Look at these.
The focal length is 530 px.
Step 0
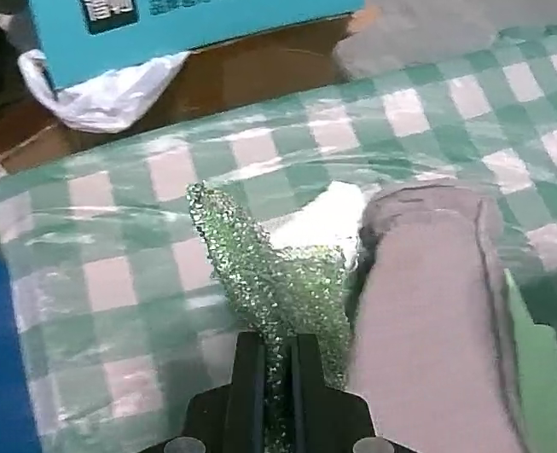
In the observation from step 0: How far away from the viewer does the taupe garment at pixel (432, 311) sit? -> Approximately 23.7 centimeters
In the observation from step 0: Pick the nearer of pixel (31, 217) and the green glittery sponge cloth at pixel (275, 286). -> The green glittery sponge cloth at pixel (275, 286)
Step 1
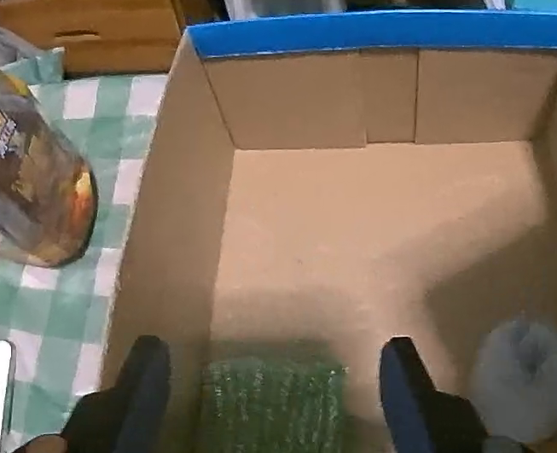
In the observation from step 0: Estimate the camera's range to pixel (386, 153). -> Approximately 37.4 centimeters
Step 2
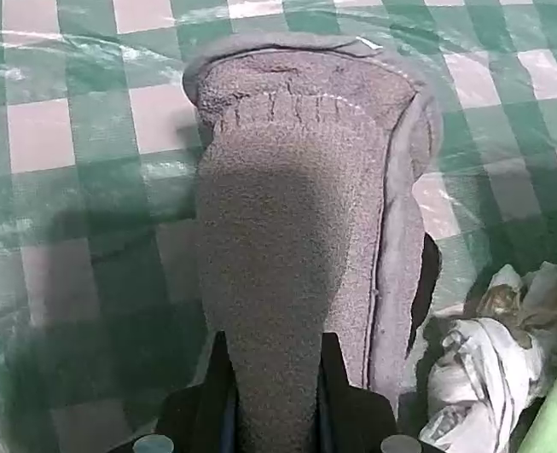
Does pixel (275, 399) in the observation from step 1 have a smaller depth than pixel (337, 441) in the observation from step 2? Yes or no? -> No
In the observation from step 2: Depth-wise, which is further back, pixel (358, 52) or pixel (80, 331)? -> Pixel (80, 331)
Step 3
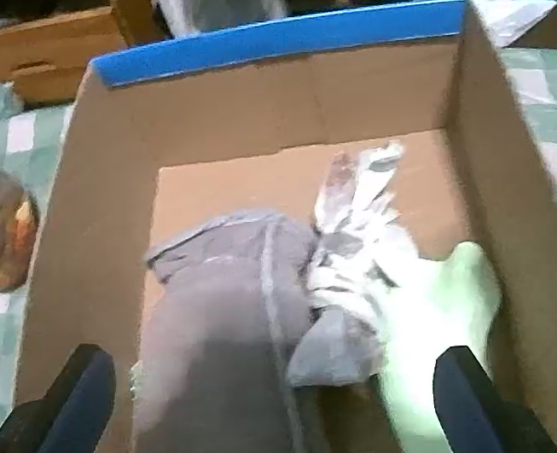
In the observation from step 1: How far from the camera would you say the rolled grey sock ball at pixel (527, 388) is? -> Approximately 21.2 centimeters
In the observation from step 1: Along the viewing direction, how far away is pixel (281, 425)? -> Approximately 25.2 centimeters
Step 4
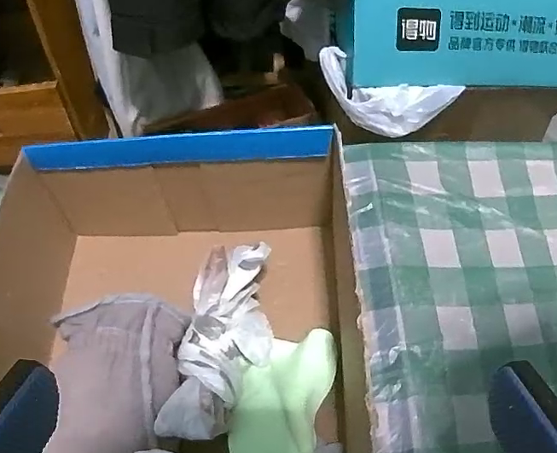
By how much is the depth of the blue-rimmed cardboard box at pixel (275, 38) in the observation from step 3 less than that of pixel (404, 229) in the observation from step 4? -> 12.8 centimeters
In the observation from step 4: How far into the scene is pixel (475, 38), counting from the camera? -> Approximately 55.2 centimeters
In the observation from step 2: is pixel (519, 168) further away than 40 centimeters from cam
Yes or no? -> No
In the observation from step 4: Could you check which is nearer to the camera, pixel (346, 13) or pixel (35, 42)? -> Pixel (346, 13)
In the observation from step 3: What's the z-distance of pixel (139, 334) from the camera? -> Approximately 31.3 centimeters
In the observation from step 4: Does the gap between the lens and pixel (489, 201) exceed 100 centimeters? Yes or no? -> No
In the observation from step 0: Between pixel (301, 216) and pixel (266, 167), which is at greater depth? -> Pixel (266, 167)
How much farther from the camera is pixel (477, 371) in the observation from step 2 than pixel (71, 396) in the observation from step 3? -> 11.2 centimeters
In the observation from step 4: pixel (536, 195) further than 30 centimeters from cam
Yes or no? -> Yes
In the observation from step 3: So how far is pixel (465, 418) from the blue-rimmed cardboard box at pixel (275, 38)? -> Approximately 23.5 centimeters
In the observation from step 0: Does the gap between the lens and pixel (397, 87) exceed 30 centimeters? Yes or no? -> Yes
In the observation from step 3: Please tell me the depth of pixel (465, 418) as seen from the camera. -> Approximately 9.3 centimeters
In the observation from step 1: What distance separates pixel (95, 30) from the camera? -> Approximately 78.8 centimeters
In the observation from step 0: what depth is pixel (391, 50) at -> Approximately 96.8 centimeters
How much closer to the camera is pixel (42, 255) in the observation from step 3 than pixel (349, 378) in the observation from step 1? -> 5.0 centimeters
